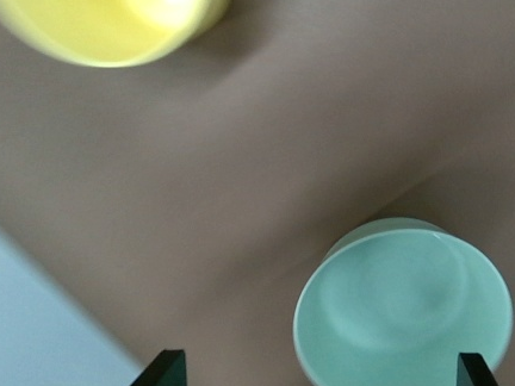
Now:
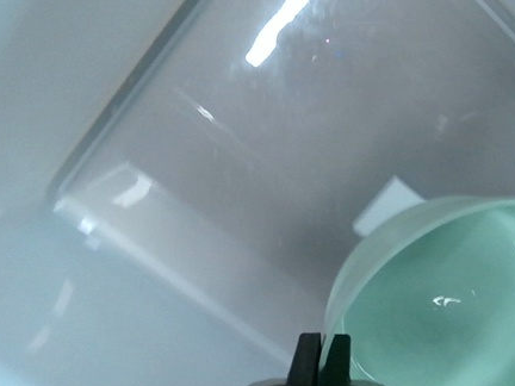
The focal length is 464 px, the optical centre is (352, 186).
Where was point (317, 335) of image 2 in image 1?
on the gripper
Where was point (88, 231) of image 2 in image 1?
out of view
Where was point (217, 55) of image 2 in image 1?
out of view
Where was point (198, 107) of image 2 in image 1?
out of view
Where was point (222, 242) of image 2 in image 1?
out of view
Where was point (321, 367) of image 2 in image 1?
on the gripper
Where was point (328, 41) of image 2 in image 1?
out of view
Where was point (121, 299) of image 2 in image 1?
out of view
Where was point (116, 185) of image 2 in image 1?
out of view
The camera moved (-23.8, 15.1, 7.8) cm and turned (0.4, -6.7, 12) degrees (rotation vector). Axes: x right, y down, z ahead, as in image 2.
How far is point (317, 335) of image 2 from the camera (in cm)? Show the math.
In image 1: it moves with the camera, so can't triangulate
Depth ≈ 15.9 cm
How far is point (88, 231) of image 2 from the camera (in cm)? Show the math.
In image 1: out of view, so can't triangulate
Depth ≈ 23.7 cm
